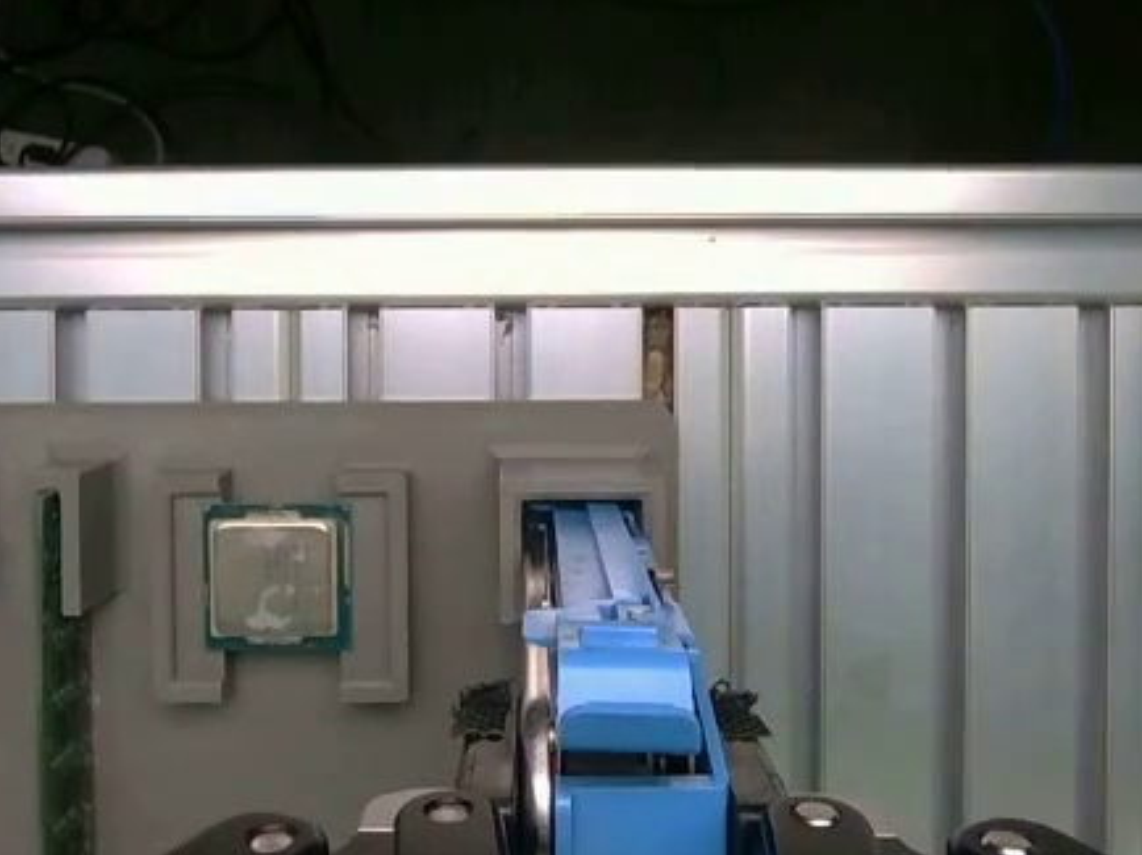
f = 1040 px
Prompt: Looking at the picture, what's the actual width of the small square chip?
A: 0.020 m
B: 0.036 m
C: 0.007 m
D: 0.012 m
Response: B

